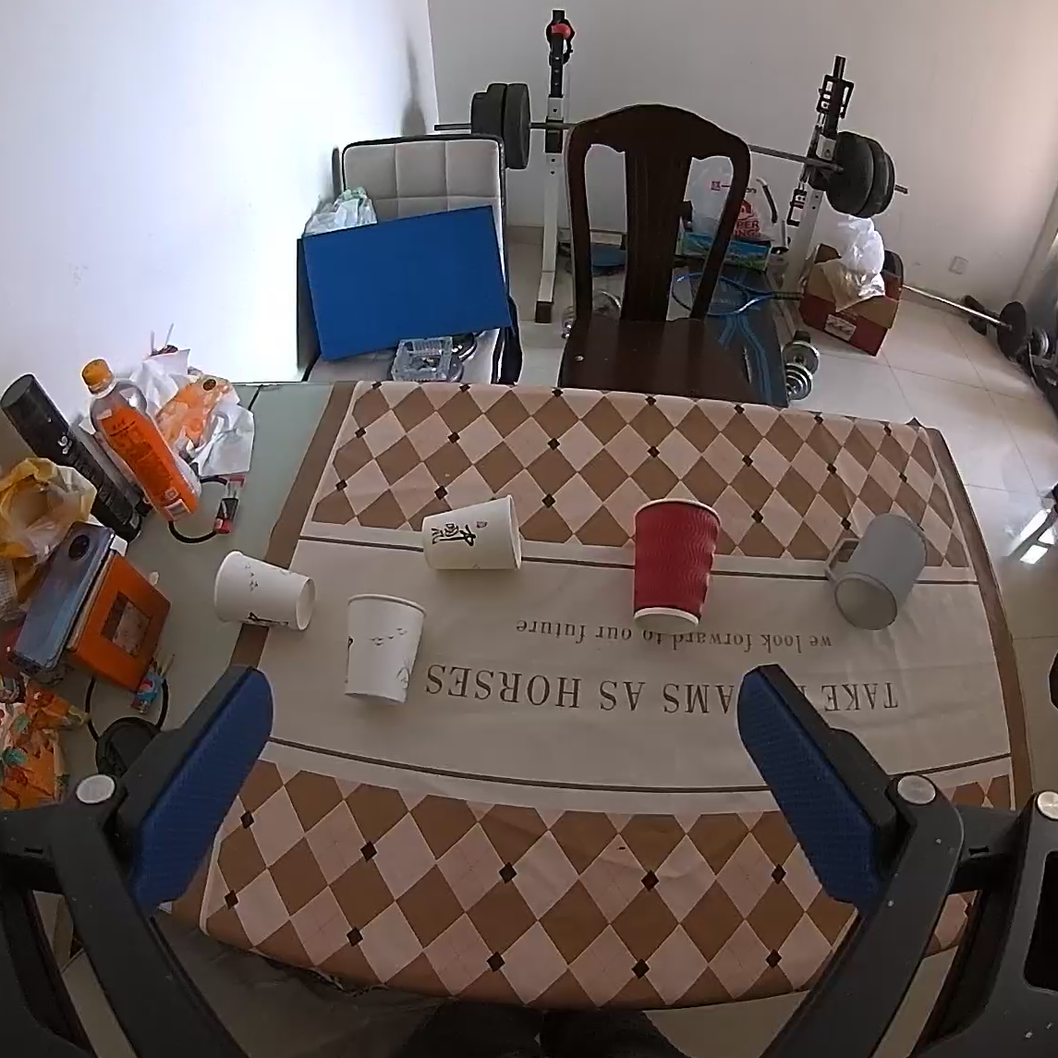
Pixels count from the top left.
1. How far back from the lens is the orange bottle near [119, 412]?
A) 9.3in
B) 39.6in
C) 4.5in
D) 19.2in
D) 19.2in
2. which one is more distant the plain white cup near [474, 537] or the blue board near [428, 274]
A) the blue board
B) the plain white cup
A) the blue board
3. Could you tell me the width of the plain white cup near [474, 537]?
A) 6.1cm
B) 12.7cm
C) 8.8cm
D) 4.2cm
A) 6.1cm
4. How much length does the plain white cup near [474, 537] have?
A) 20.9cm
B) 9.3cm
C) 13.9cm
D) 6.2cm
B) 9.3cm
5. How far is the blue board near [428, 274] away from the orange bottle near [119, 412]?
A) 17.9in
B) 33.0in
B) 33.0in
